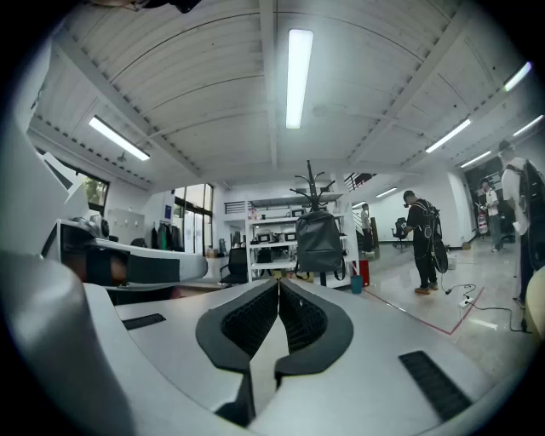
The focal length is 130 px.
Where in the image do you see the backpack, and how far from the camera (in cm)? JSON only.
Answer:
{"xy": [318, 243], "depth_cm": 80.9}

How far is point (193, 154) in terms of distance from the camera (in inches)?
84.55

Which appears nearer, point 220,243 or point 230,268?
point 230,268

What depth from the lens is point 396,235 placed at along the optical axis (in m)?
3.589

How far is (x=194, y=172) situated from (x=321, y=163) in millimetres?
2961

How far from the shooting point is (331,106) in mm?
1384

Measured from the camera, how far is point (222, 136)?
1848mm

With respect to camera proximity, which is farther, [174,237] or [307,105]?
[174,237]

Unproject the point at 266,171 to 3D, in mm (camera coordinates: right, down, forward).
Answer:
(-269, -1068, 2820)

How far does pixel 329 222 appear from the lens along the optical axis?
815mm

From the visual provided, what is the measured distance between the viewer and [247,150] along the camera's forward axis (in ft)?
7.532

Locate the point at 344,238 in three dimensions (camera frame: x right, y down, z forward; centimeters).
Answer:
(116.0, 34.6, 212.2)

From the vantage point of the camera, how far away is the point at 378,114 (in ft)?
4.522

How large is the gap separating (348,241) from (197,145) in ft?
10.923

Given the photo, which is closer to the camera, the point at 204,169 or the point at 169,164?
the point at 169,164

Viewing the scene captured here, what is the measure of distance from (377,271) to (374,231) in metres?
2.395

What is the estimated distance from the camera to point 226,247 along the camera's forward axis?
6347 millimetres

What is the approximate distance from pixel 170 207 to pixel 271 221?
392.5 cm
